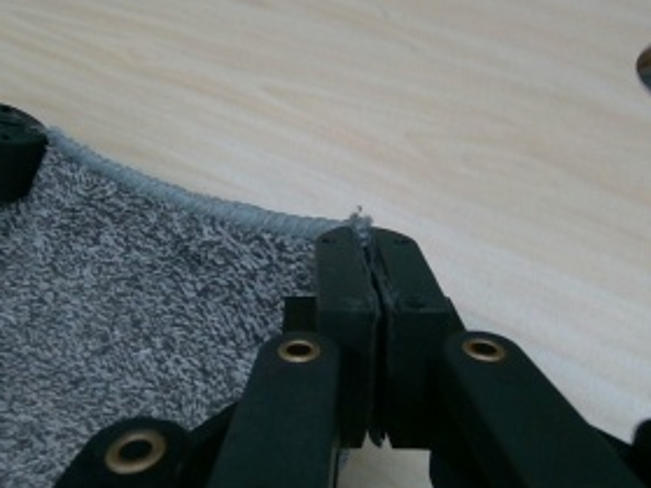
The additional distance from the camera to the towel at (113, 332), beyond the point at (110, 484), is 0.11 metres.
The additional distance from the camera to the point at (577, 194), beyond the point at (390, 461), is 0.04 metres.
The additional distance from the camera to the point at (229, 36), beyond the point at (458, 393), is 0.20 metres.
